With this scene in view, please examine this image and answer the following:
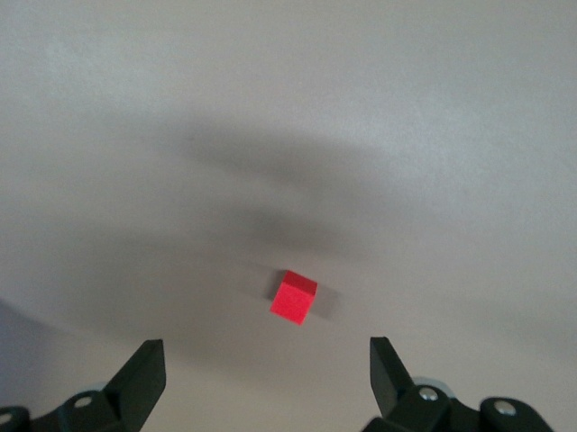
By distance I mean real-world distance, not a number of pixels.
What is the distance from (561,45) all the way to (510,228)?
15.8cm

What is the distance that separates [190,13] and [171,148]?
129mm

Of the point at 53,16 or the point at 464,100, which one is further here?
the point at 53,16

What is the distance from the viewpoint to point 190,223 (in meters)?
0.376

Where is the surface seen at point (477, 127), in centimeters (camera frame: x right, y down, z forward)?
(16.7, -8.1, 31.0)

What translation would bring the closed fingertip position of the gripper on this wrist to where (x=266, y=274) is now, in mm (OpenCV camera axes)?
(-15, 2, 212)

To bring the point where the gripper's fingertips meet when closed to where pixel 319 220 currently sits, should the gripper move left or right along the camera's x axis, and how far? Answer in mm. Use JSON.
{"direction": "right", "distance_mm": 40}

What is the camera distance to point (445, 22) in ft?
0.965

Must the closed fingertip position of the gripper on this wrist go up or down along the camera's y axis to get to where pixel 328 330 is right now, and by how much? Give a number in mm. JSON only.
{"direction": "down", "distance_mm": 64}

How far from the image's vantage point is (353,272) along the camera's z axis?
0.359m

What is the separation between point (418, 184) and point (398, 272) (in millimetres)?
91

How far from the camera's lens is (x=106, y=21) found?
34.1 cm

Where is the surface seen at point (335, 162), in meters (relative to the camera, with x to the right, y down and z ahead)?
(0.043, -0.053, 0.337)

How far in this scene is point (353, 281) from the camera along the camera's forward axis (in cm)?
36.2

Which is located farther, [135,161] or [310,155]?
[135,161]

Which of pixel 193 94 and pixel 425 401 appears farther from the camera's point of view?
pixel 193 94

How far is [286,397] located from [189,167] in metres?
0.284

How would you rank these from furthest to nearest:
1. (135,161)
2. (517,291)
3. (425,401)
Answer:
1. (135,161)
2. (517,291)
3. (425,401)

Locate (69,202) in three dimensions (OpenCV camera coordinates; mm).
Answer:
(-251, -17, 393)

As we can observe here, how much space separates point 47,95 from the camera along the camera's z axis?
14.51 inches

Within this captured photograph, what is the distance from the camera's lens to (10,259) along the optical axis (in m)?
0.424

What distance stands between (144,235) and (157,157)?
0.090 m

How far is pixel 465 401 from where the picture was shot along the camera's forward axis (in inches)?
14.61

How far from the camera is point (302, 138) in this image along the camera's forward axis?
33.7 cm

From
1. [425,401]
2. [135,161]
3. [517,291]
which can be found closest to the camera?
[425,401]

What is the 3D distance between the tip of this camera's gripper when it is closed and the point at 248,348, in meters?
0.256

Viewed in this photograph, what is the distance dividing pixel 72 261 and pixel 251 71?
30.4cm
